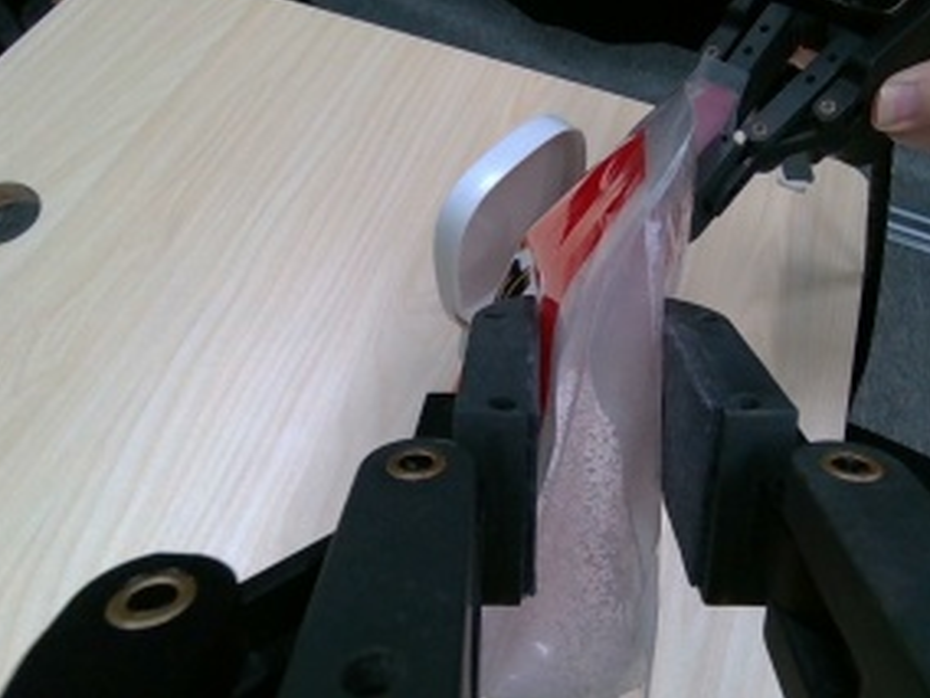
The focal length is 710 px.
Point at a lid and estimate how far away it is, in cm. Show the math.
Location: (528, 172)
Endpoints: (439, 291), (562, 118)
Size in pixels = √((562 - 439)² + (291 - 118)²) = 212 px
Actual size ≈ 7.6 cm
Distance from the camera = focal length × actual size / size in pixels = 710 × 7.6 / 212 = 25.5 cm
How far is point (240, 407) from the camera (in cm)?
37.9
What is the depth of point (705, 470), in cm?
8.5
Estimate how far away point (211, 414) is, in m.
0.375
